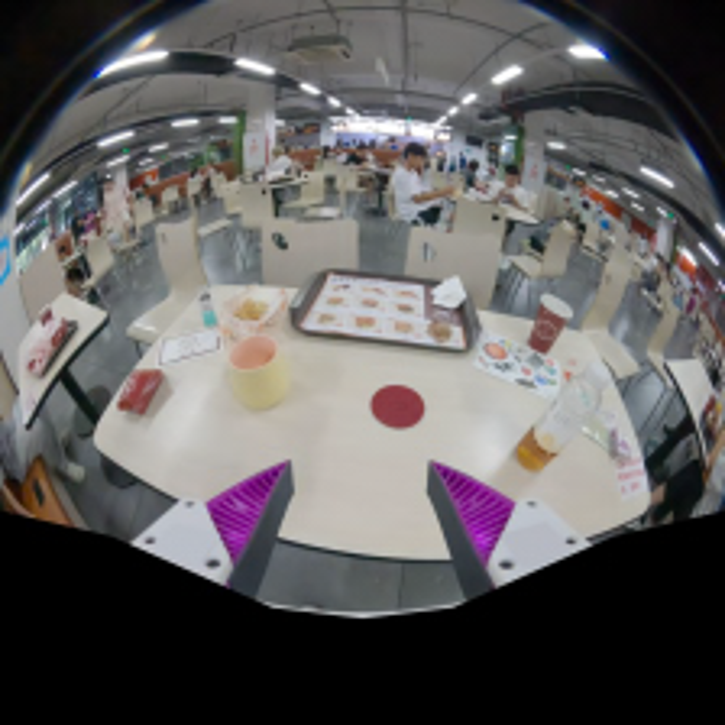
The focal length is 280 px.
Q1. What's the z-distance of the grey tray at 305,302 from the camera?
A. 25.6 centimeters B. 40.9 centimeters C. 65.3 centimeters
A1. C

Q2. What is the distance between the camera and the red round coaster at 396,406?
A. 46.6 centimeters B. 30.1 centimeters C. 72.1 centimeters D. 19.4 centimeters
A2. A

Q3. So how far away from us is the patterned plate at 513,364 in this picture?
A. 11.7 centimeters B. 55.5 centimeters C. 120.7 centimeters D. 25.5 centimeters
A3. B

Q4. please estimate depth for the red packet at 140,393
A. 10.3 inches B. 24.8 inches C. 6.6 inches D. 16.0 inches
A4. D

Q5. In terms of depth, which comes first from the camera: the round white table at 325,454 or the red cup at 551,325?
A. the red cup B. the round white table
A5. B

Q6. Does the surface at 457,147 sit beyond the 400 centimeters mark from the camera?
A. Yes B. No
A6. A

